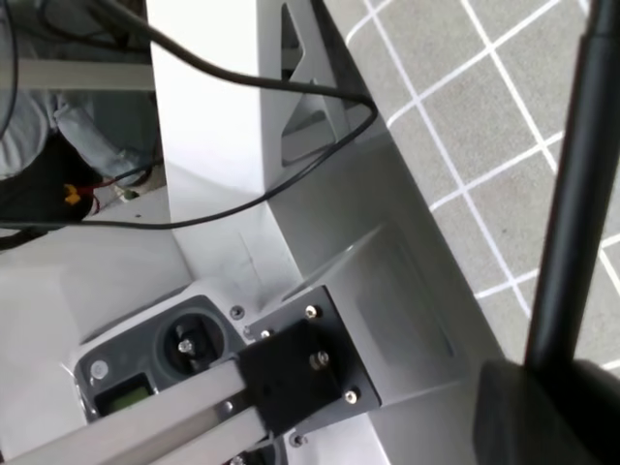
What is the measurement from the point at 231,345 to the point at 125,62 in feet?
2.792

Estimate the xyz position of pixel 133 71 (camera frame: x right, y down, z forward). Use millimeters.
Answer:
(-292, -313, 1038)

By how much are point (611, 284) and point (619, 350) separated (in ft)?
0.097

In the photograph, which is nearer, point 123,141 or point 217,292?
point 217,292

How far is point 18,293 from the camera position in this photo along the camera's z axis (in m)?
0.544

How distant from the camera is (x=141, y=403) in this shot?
262mm

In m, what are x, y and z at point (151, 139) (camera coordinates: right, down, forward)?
(-0.311, -0.231, 1.239)

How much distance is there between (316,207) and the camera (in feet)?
1.740

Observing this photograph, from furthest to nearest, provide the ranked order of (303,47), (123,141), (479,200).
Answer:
(123,141) > (303,47) > (479,200)

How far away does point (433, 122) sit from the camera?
292mm

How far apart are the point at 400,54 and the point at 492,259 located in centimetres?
11.1

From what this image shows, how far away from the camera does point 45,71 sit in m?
0.918

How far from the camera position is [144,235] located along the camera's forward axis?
23.42 inches

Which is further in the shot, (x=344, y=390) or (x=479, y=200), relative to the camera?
(x=344, y=390)

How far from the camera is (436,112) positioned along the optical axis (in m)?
0.290

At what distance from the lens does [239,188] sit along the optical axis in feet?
1.666

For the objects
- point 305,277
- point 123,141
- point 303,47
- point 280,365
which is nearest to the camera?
point 280,365

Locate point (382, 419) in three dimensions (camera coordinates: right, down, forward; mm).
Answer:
(66, 137, 478)

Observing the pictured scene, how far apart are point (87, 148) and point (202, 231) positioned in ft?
2.358

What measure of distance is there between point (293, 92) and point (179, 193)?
0.511 ft

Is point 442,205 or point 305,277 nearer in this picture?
point 442,205

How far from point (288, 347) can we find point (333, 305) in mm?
36

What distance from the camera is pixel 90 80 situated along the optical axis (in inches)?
38.55
